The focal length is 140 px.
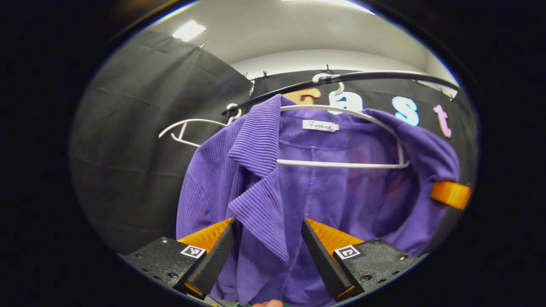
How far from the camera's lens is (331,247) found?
0.250 ft

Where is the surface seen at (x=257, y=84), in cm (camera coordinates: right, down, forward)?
(-14.2, -73.8, 108.4)

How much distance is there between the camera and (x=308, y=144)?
215mm

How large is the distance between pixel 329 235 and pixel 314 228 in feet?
0.066

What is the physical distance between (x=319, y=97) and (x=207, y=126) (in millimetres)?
750

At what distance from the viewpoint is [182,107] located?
2.030 ft

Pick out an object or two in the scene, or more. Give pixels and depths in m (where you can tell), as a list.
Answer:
- white hanger (340, 165)
- black rail (341, 78): 0.186 m

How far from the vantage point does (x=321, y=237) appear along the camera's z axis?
0.095m

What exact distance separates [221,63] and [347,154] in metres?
1.157

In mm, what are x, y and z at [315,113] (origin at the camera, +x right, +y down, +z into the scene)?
(74, -85, 219)

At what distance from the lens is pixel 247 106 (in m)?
0.384

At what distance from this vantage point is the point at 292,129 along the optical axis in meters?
0.217

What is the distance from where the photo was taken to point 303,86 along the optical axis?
0.244 meters

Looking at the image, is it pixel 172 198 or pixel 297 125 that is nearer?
pixel 297 125

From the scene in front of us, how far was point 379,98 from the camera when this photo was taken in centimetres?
58.5

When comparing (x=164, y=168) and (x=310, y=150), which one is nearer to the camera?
(x=310, y=150)

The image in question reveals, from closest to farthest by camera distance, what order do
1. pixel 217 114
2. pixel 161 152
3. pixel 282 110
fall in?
pixel 282 110 < pixel 161 152 < pixel 217 114

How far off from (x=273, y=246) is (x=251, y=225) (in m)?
0.033
